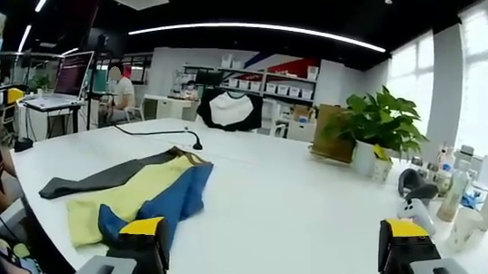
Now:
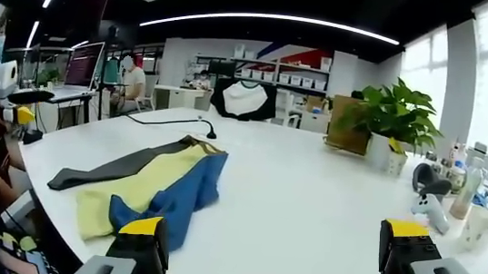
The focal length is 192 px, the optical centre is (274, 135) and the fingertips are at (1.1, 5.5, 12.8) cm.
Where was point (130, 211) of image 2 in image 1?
[118, 220]
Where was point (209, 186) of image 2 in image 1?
[194, 196]
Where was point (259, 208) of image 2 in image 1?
[244, 217]
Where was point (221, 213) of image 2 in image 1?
[208, 222]
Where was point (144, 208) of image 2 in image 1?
[132, 217]
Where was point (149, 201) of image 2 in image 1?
[136, 211]
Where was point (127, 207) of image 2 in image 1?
[116, 216]
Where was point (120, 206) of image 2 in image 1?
[109, 215]
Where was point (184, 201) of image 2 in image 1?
[170, 211]
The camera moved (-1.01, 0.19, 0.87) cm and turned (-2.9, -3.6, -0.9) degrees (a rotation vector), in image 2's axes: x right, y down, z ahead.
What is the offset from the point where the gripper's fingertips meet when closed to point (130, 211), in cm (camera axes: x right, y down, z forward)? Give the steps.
In image 1: (118, 220)
Lens distortion: too large to triangulate
Estimated depth ≈ 19.0 cm
Right of the camera ≈ -19.5 cm
Down from the camera ≈ 10.2 cm
Offset = (right, down, depth) − fingertips = (-19.5, 10.2, 19.0) − (1.1, 5.5, 12.8) = (-20.6, 4.7, 6.2) cm
Is that point where the fingertips would close? no
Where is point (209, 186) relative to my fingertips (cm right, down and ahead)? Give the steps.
In image 1: (194, 196)
Lens distortion: too large to triangulate
Estimated depth ≈ 32.5 cm
Right of the camera ≈ -11.7 cm
Down from the camera ≈ 9.2 cm
Offset = (right, down, depth) − fingertips = (-11.7, 9.2, 32.5) − (1.1, 5.5, 12.8) = (-12.8, 3.7, 19.7) cm
Is that point where the fingertips would close? no
